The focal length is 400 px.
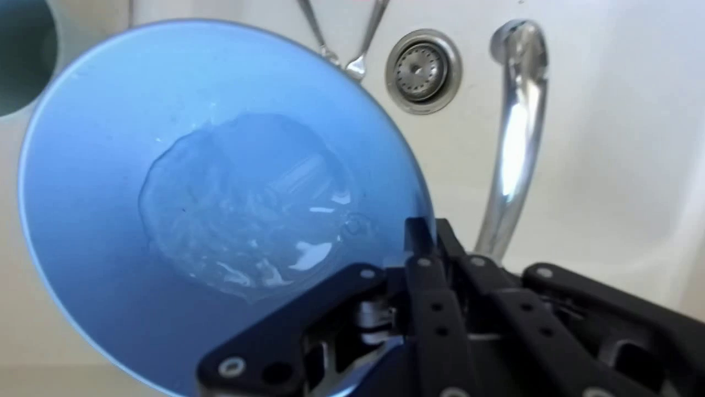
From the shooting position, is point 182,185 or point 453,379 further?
point 182,185

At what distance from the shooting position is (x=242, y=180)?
206 millimetres

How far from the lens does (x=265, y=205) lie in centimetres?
20.9

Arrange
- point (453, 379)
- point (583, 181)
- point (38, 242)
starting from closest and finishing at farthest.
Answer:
point (453, 379)
point (38, 242)
point (583, 181)

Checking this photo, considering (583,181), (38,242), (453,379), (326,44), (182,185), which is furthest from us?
(583,181)

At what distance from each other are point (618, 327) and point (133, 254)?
0.673 feet

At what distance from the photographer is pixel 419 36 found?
0.554 meters

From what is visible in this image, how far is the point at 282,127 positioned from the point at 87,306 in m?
0.120

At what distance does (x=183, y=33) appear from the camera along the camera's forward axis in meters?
0.149

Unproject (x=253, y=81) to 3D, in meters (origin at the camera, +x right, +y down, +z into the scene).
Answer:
(-0.044, -0.051, 0.174)

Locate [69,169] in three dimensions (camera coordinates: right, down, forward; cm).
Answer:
(-12.5, -1.4, 17.7)

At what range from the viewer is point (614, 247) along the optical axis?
654mm

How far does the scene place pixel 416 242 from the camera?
0.147 metres

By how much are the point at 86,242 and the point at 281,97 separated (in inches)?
4.44

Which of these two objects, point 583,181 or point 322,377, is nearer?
point 322,377

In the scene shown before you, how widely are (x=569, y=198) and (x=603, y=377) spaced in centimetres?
63.8

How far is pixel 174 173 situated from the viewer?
20.4 cm

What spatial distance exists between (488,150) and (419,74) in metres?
0.155

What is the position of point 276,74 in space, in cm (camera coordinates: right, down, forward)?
(-3.3, -5.3, 16.8)

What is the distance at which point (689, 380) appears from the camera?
0.087 m

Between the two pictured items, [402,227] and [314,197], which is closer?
[402,227]

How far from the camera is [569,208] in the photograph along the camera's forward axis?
0.638m

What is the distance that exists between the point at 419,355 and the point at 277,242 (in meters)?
0.144
